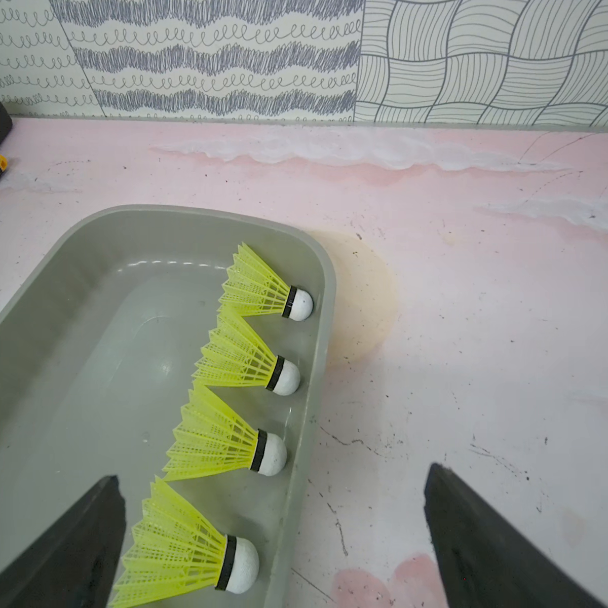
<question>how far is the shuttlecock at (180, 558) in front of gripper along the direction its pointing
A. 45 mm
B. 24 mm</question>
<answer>A</answer>
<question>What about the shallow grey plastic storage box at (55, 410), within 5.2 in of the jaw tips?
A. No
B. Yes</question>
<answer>A</answer>
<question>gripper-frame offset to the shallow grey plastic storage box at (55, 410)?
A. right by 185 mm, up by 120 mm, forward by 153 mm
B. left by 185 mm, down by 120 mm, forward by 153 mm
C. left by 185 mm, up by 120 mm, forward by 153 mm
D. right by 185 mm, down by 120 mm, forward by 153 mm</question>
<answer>B</answer>
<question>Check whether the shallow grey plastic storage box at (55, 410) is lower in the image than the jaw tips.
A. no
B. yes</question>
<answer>A</answer>
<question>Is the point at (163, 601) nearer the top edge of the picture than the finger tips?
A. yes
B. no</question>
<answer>B</answer>
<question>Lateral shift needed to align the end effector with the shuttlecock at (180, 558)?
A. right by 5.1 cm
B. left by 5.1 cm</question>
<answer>B</answer>
